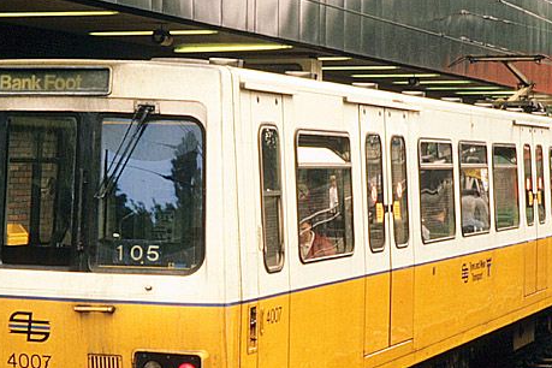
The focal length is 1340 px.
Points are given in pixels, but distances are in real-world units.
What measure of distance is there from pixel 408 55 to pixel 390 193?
12.9m

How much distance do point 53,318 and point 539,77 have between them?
26.5 metres

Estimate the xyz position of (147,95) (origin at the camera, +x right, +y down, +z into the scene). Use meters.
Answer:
(-0.71, -0.49, 7.44)

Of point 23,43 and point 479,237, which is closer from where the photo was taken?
point 479,237

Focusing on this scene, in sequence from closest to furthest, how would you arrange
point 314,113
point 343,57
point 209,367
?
point 209,367, point 314,113, point 343,57

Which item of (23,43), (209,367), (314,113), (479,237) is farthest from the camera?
(23,43)

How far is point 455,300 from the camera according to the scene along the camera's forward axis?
1119 cm

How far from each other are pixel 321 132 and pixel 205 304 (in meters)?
1.83

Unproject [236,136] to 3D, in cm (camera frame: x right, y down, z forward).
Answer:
(-22, -26, 740)

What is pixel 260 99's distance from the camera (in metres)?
7.75

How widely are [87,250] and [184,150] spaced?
0.78m

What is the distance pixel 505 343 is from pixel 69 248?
7.63 m

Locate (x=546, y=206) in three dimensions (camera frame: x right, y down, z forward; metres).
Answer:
(2.93, 0.24, 14.60)

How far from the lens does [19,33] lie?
15960 mm

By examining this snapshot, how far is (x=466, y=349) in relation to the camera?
12.2 m

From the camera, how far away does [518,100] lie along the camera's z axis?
16.6m

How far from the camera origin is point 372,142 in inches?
371

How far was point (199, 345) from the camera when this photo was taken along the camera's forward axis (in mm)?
7160

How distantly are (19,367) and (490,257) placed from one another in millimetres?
5835

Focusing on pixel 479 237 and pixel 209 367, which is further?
pixel 479 237

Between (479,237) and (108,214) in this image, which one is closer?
(108,214)

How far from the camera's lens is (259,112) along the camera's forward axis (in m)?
7.71

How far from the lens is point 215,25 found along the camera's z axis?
15536 mm
